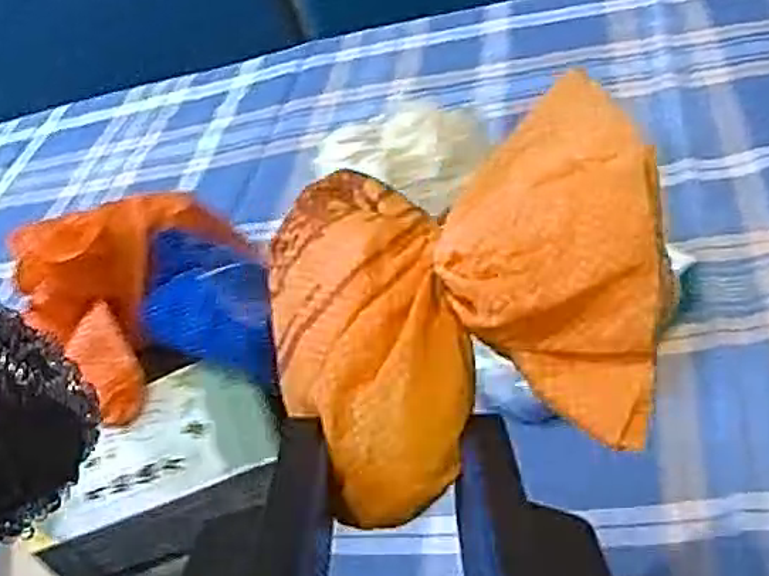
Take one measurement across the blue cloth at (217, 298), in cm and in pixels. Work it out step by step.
True size ~ 3.8 cm
Edge pixels: (196, 357), (236, 250)
Size in pixels = sqrt((236 - 196)**2 + (357 - 250)**2) = 114 px
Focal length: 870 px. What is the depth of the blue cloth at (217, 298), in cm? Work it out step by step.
Distance from the camera = focal length * true size / size in pixels = 870 * 3.8 / 114 = 29.0 cm
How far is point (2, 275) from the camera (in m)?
0.421
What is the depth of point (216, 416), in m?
0.260
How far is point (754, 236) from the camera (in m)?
0.283
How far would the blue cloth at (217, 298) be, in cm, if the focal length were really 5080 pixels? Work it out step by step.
Distance from the camera = focal length * true size / size in pixels = 5080 * 3.8 / 114 = 169.3 cm
